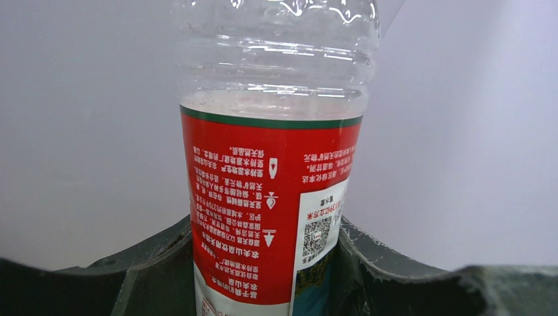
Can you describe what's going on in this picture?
A clear plastic bottle with a mostly red label covered in white text is between the dark fingers of a gripper. The label has a green band along its upper edge and a white section on the right. Behind it is a plain, pale grey background.
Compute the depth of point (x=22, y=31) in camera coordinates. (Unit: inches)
9.5 inches.
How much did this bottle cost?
The photo doesn't show a price, so I can't tell.
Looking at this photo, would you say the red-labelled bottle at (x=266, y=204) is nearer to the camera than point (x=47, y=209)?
Yes.
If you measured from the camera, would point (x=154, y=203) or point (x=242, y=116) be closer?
Point (x=242, y=116).
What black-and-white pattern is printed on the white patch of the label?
A square QR code
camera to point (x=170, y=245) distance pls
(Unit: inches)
3.5 inches.
